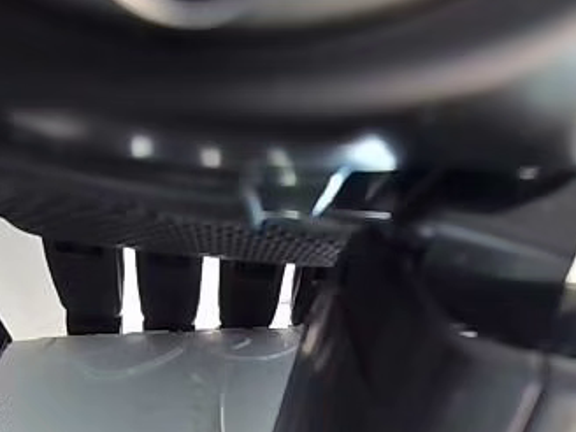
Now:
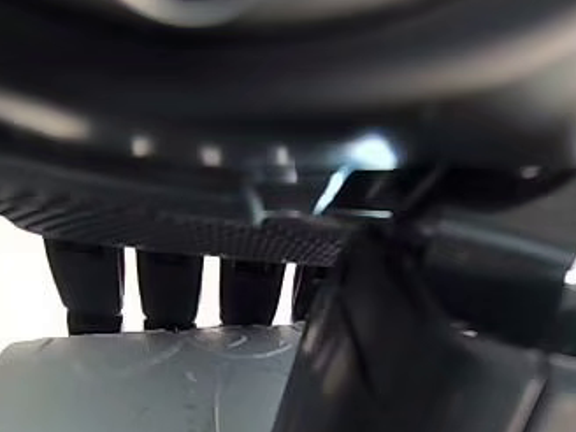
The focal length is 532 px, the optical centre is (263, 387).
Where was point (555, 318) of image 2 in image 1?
on the gripper
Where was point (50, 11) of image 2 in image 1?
on the gripper
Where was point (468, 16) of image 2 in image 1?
on the gripper
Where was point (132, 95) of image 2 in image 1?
on the gripper
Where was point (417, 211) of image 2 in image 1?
on the gripper
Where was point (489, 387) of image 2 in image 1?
on the gripper
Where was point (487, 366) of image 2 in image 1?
on the gripper
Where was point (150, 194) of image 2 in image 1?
on the gripper
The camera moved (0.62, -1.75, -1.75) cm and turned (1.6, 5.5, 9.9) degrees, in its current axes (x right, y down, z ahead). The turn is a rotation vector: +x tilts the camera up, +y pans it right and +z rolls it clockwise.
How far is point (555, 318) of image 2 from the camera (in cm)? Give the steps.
Same point in image 1: it moves with the camera, so can't triangulate
Depth ≈ 5.3 cm
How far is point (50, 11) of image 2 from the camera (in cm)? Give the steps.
Same point in image 1: it moves with the camera, so can't triangulate
Depth ≈ 4.1 cm
